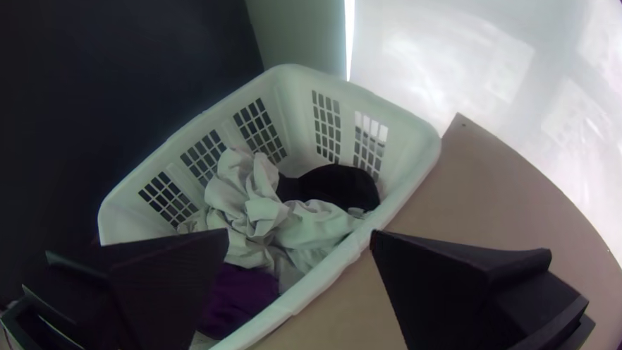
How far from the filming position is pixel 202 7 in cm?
73.7

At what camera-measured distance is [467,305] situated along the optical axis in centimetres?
4.7

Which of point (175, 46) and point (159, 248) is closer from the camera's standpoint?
point (159, 248)

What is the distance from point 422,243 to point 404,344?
0.727ft

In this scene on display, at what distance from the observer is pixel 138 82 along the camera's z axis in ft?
2.355

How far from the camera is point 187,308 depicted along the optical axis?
0.066m

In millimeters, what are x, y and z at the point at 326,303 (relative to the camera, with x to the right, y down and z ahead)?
(19, 143, 245)

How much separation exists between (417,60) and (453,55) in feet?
0.344

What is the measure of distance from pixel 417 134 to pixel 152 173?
20.10 inches

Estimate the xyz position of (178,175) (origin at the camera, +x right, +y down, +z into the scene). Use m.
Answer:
(-0.292, 0.001, 0.482)

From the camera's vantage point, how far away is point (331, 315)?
0.778 feet

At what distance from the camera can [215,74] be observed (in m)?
0.980

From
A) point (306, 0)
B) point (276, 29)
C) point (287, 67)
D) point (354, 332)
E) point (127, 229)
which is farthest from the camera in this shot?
point (276, 29)

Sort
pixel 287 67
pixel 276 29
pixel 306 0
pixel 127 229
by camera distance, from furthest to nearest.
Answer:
pixel 276 29 > pixel 306 0 > pixel 287 67 > pixel 127 229

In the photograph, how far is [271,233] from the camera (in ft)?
1.390

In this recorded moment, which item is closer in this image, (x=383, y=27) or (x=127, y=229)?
(x=127, y=229)

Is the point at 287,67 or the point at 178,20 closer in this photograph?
the point at 287,67

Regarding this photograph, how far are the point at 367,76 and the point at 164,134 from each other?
87.0cm

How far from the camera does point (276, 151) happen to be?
63.8 cm

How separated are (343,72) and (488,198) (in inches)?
25.77

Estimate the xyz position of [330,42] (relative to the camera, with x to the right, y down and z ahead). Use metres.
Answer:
(0.070, -0.444, 0.731)

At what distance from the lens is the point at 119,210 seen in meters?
0.398

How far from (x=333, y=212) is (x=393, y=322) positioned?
204mm
